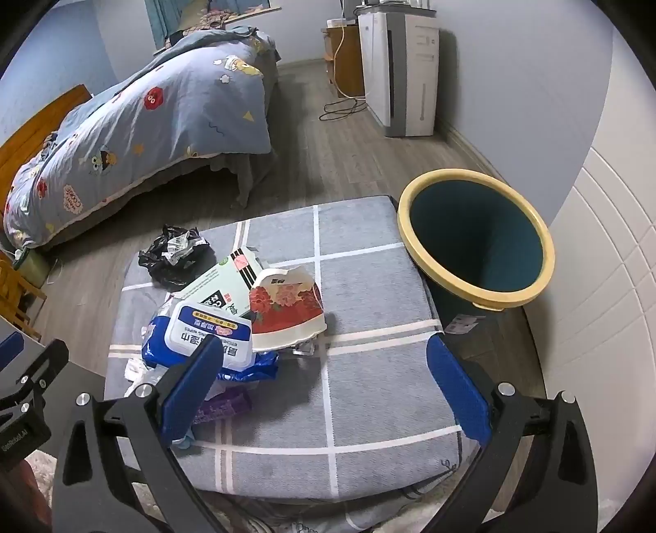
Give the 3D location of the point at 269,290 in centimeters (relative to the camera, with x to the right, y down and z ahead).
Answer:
(-5.2, 2.0, 23.8)

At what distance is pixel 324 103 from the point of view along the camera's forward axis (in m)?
1.305

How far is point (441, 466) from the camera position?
0.588ft

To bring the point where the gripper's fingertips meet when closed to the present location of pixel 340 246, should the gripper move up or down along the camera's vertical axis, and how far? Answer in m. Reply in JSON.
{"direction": "up", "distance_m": 0.069}

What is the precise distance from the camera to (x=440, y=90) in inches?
32.06

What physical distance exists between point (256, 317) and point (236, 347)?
0.048m

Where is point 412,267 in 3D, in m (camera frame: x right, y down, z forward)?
(0.116, -0.002, 0.317)

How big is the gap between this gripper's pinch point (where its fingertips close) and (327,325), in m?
0.169

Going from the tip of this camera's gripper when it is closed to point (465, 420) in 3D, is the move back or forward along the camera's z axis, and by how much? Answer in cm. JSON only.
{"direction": "back", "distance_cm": 6.4}

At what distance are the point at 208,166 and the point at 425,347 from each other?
114.4 centimetres

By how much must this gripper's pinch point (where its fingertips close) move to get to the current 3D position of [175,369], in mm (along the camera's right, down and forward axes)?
(-55, 0, -55)

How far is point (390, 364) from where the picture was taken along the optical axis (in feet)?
0.839

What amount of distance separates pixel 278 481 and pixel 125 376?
27.6 centimetres

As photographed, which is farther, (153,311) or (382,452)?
(153,311)

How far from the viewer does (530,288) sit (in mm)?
240

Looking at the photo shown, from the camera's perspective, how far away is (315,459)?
0.677 feet

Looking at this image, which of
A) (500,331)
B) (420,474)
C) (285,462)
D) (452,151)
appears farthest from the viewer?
(452,151)

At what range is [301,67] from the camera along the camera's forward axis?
2.235 metres

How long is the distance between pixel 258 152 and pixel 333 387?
679 millimetres

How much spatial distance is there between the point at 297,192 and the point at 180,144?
0.415 m

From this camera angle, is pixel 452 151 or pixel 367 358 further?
pixel 452 151

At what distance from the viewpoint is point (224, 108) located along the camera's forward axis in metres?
0.558

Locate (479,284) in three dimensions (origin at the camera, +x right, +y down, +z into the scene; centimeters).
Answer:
(34.7, 3.5, 49.0)

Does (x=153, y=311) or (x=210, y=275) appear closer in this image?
(x=210, y=275)

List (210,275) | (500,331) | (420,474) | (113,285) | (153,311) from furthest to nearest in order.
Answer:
(113,285)
(500,331)
(153,311)
(210,275)
(420,474)

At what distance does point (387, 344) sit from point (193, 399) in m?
0.232

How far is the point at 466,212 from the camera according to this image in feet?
1.381
